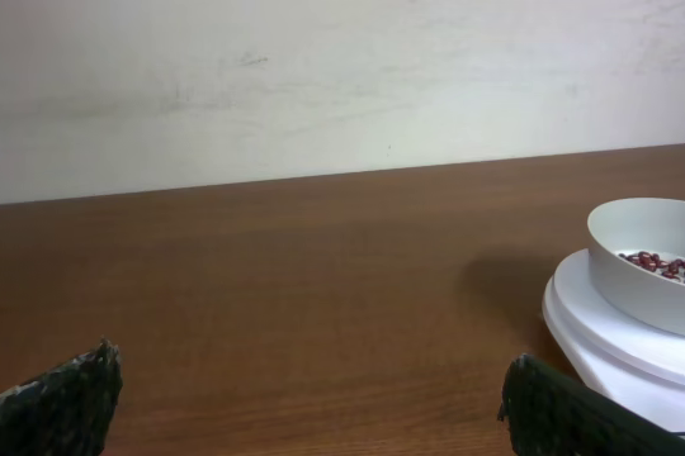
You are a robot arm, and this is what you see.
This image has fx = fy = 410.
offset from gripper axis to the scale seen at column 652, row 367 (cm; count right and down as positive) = (20, 11)
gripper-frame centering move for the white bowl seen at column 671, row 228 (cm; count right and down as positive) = (28, 7)
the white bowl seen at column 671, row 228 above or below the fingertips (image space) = above
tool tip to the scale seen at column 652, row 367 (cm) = 26
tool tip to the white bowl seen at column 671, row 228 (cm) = 36
